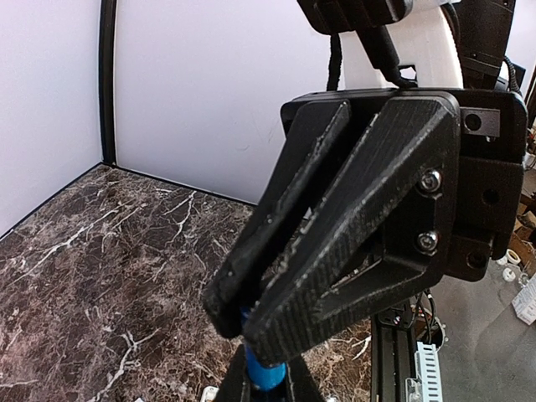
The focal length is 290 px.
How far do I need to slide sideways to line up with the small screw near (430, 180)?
Right 46 mm.
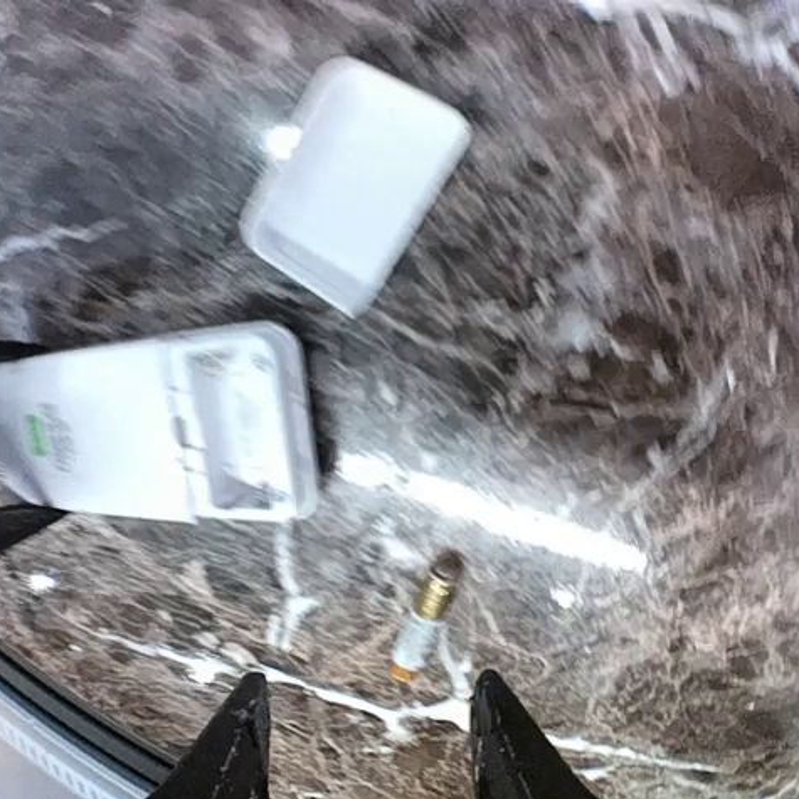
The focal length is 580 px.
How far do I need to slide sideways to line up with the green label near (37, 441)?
Left 116 mm.
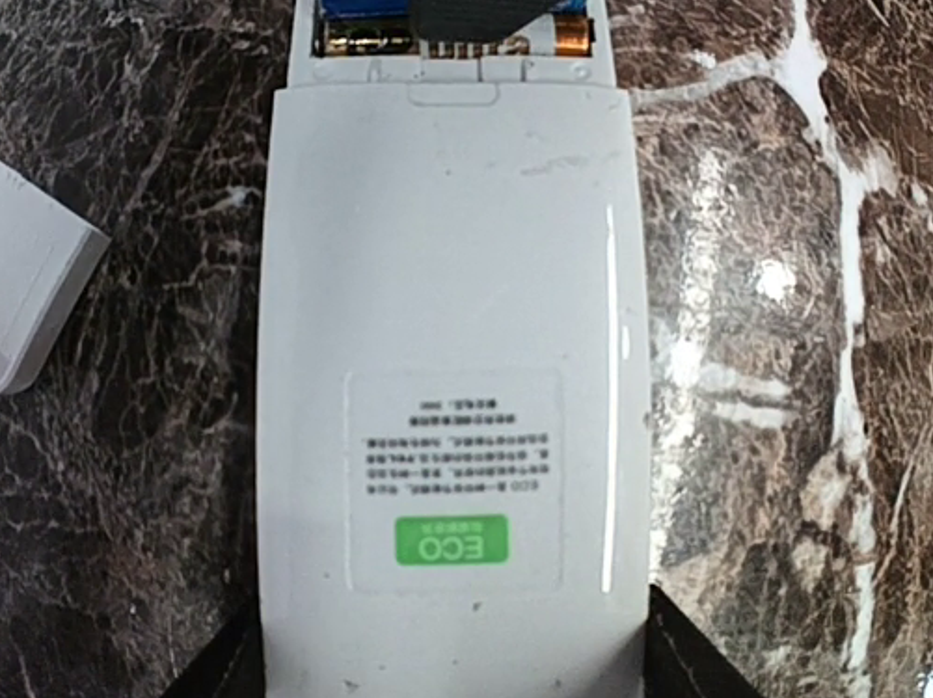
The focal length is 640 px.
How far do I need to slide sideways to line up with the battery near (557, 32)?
Right 16 mm.
